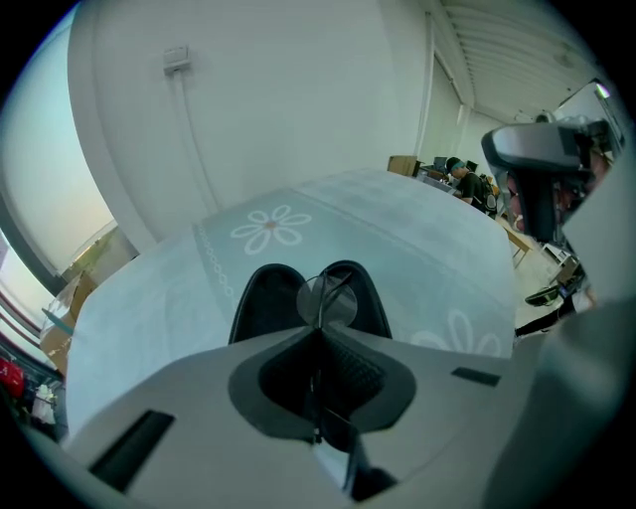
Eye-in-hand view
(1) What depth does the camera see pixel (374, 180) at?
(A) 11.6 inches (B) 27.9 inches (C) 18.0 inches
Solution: C
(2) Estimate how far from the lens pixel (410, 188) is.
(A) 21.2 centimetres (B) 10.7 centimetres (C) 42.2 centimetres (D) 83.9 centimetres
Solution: C
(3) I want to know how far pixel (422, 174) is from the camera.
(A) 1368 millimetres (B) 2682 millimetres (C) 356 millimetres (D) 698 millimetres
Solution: A
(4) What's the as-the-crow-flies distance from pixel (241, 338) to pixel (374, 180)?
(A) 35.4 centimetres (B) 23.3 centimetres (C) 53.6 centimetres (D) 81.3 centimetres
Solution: C
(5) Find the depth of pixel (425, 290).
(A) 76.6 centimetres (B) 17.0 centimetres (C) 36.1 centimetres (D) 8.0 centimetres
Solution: B
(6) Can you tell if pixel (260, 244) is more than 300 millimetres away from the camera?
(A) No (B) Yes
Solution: A
